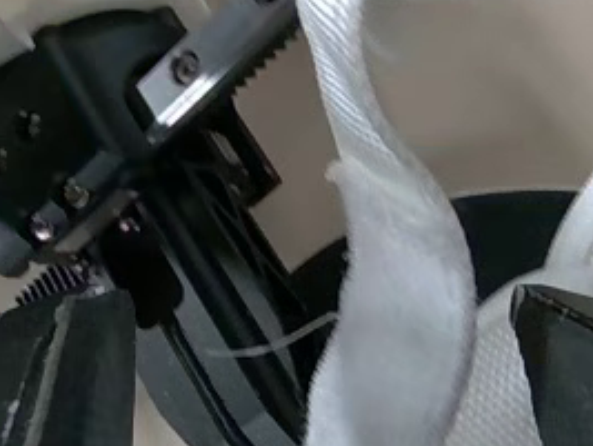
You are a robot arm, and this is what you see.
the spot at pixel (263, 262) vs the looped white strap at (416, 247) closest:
The looped white strap at (416, 247).
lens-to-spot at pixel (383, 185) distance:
0.090 m.
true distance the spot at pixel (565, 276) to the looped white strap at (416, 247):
0.041 m.
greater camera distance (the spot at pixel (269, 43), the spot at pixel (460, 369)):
The spot at pixel (269, 43).
